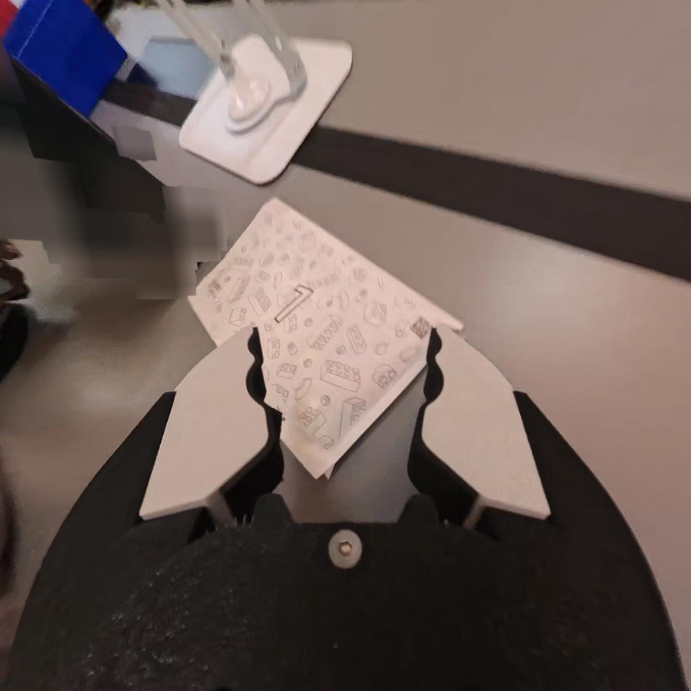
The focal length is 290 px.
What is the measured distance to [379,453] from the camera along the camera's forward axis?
205 millimetres

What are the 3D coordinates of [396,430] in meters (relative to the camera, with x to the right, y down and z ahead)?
(0.036, 0.060, 0.205)

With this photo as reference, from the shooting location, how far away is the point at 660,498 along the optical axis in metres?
0.147

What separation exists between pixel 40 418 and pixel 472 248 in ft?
1.807

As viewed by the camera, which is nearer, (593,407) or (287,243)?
(593,407)

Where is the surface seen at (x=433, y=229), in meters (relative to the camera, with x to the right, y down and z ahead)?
(0.068, -0.089, 0.224)

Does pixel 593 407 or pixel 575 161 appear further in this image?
pixel 575 161

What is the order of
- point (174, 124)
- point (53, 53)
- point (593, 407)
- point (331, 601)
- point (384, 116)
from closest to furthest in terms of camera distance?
1. point (331, 601)
2. point (593, 407)
3. point (384, 116)
4. point (174, 124)
5. point (53, 53)

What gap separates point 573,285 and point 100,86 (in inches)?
33.51

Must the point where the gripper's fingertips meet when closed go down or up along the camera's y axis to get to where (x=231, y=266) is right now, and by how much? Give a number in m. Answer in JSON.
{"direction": "up", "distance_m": 0.074}

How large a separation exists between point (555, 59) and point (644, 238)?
0.509 feet

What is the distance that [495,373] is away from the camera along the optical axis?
96 mm

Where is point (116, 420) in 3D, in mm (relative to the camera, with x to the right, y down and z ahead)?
(-255, 84, 323)

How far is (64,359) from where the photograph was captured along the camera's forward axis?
1.298 ft

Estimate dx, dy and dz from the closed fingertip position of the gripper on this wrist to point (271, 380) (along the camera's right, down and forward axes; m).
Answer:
(-0.060, 0.037, 0.089)

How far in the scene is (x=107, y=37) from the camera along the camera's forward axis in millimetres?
525

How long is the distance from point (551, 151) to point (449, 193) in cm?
6.9

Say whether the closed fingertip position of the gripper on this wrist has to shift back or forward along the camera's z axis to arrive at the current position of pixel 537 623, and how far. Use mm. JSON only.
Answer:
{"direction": "back", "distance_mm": 103}

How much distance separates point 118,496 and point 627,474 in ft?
0.723

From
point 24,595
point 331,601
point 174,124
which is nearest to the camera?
point 331,601

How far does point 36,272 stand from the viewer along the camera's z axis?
0.500m

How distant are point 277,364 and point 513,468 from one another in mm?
194

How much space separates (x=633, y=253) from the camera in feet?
0.560

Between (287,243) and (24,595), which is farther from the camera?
(24,595)

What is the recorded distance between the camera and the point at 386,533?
52mm

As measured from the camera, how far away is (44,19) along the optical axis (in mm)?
466

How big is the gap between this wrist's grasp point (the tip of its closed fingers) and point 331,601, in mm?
111
